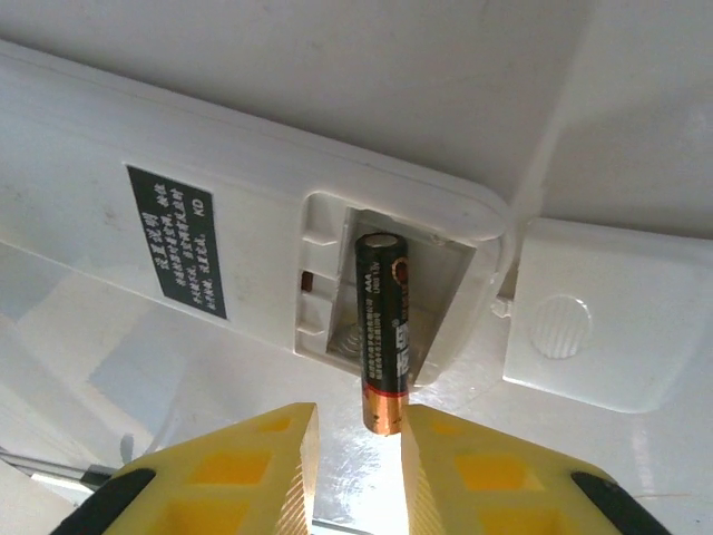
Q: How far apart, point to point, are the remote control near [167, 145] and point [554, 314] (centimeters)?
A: 7.8 cm
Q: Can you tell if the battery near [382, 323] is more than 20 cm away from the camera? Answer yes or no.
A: No
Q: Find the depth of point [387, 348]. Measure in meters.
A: 0.086 m
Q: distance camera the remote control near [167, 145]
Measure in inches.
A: 2.8 in
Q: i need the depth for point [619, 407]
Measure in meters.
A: 0.097 m
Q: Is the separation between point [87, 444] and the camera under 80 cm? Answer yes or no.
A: Yes
